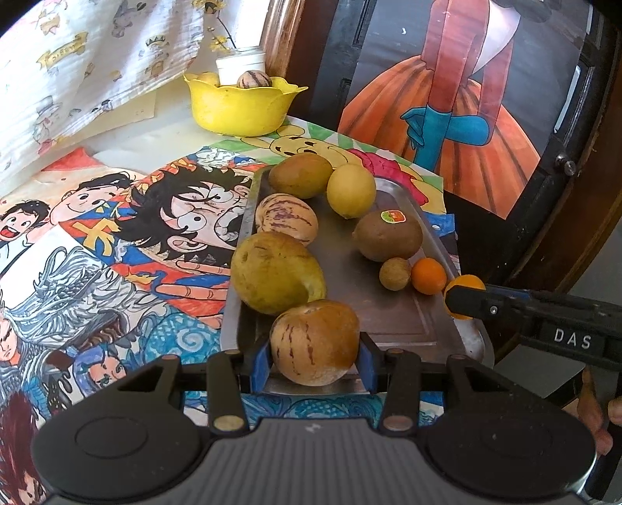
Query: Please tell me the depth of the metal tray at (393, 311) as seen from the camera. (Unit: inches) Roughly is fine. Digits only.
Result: 9
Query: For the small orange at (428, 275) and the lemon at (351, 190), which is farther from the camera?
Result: lemon
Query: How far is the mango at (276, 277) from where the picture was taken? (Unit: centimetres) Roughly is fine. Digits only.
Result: 16
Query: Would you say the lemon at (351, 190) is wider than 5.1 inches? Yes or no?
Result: No.
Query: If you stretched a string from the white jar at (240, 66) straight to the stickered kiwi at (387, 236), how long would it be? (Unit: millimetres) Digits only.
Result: 360
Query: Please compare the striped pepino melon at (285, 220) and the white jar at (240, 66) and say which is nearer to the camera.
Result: striped pepino melon
